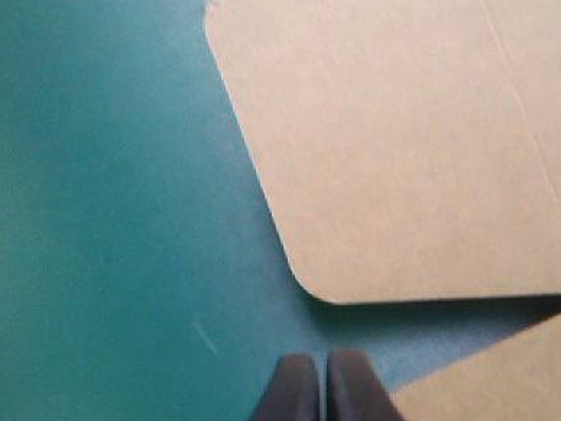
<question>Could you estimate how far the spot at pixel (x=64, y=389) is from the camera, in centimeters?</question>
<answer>30.1 cm</answer>
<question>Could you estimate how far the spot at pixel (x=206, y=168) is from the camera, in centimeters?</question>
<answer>32.7 cm</answer>
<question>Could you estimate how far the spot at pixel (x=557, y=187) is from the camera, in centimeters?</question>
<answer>24.0 cm</answer>
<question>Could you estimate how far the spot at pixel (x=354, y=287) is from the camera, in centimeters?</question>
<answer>26.3 cm</answer>
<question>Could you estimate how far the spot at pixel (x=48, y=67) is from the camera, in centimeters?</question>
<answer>35.4 cm</answer>
